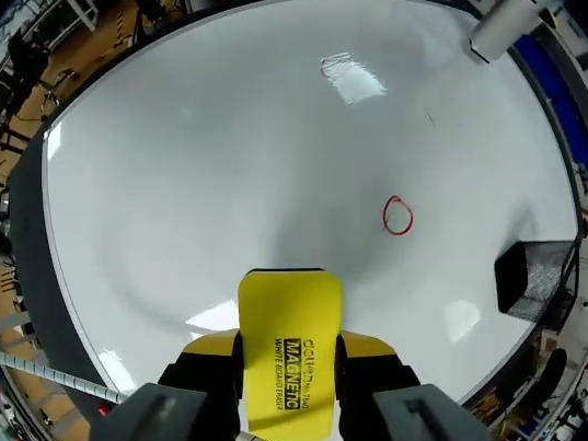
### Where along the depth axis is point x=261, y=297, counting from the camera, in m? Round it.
It's 0.10 metres away.

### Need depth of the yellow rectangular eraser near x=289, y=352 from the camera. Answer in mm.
Around 88 millimetres.

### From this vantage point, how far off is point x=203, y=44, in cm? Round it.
I'd say 19 centimetres.

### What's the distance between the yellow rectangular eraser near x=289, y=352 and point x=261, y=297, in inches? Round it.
I get 1 inch.

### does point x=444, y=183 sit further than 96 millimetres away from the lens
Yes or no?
Yes

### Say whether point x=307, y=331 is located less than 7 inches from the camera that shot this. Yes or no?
Yes

